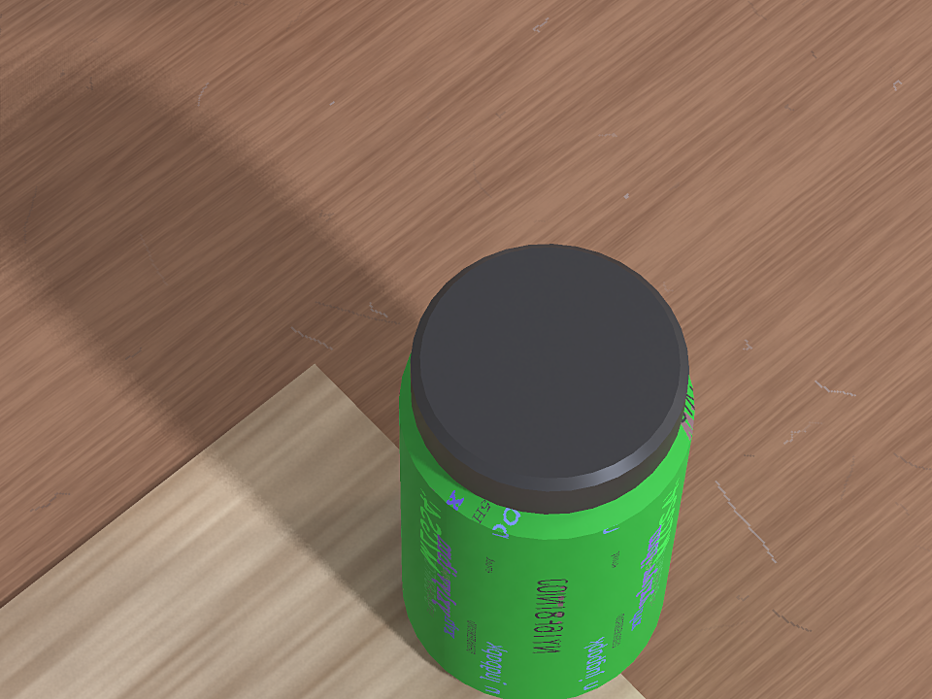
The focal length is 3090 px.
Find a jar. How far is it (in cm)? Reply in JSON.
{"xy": [542, 470], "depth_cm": 62.2}
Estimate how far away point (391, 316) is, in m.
0.774
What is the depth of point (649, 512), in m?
0.645
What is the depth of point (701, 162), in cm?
79.6
